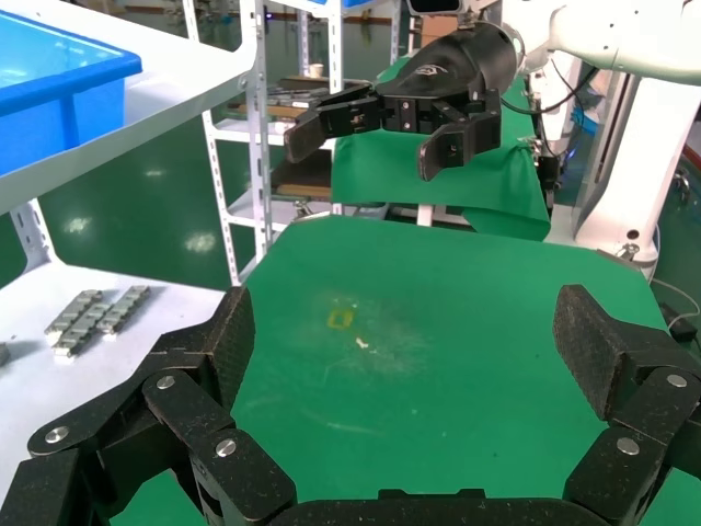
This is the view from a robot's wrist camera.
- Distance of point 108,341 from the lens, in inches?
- 27.2 in
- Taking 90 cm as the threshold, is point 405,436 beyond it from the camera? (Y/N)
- N
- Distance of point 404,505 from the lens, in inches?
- 2.8 in
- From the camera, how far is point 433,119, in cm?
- 36.7 cm
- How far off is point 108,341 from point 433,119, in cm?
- 57.1 cm
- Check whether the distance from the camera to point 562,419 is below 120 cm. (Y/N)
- Y
